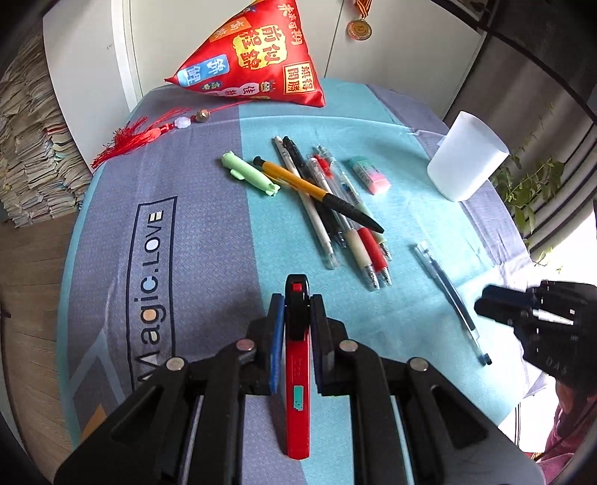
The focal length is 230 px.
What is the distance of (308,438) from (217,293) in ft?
0.36

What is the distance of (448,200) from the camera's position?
0.24m

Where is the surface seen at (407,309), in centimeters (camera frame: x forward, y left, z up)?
(15.8, -8.3, -5.1)

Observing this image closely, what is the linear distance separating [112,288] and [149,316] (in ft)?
0.14

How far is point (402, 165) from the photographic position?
0.25 metres

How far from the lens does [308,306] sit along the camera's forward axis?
0.377ft

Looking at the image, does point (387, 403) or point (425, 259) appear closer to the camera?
point (387, 403)

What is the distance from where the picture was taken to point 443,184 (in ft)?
0.76

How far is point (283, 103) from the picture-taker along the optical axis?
0.28m

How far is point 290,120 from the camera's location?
25.1cm

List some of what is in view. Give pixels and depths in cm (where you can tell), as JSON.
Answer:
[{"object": "green highlighter", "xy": [250, 173], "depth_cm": 18.9}, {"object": "red tassel", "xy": [130, 137], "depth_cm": 20.1}, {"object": "red utility knife", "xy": [297, 373], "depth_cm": 10.5}, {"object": "red triangular pillow", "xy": [258, 63], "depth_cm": 19.8}, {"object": "pink eraser", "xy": [369, 175], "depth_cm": 21.1}, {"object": "medal", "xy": [359, 27]}]

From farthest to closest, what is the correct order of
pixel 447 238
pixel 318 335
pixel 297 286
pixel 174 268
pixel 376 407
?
pixel 447 238 → pixel 174 268 → pixel 297 286 → pixel 318 335 → pixel 376 407

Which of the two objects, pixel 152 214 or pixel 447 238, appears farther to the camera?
pixel 447 238

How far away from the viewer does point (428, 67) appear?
490 millimetres

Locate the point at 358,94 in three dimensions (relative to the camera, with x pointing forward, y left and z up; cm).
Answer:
(34.0, -10.6, 26.9)

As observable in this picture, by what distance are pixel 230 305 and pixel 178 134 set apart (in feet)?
0.67

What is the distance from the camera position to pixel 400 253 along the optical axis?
7.21 inches

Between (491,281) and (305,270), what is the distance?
20.6 centimetres
